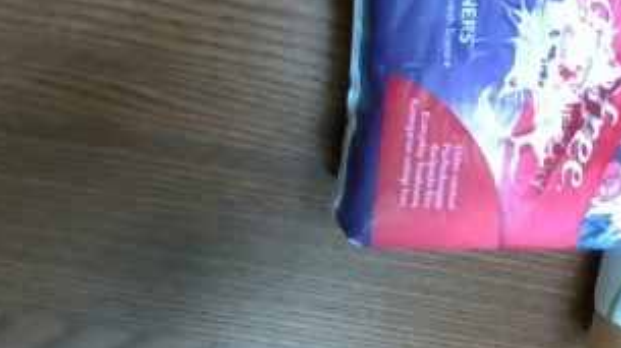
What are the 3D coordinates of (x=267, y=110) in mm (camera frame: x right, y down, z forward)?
(-18, -26, 277)

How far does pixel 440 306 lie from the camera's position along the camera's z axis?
0.30 meters

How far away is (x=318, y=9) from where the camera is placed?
26.9 centimetres

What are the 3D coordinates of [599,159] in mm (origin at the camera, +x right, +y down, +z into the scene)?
(98, -5, 229)

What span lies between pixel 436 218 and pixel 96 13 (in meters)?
0.15

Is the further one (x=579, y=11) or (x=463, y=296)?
(x=463, y=296)

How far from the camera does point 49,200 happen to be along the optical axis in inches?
10.95

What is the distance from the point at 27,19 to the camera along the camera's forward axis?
26.0cm

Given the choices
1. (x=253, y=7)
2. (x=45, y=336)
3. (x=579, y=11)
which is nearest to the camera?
(x=579, y=11)

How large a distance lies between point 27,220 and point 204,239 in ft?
0.25

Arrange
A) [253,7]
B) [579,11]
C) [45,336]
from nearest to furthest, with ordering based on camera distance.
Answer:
[579,11]
[253,7]
[45,336]

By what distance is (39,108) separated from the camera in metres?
0.27

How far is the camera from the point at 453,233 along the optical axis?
23.7 cm

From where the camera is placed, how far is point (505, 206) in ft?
0.76

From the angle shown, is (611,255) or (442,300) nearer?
(611,255)

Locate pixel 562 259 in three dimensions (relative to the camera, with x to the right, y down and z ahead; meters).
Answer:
(0.114, 0.039, 0.303)

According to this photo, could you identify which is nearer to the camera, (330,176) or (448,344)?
(330,176)

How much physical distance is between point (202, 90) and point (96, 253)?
8.6 cm

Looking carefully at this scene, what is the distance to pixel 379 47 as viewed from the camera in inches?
8.71

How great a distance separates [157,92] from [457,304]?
16.3 cm

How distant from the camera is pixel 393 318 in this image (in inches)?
11.96

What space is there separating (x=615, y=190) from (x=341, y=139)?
0.11 m

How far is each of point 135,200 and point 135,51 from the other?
0.206ft
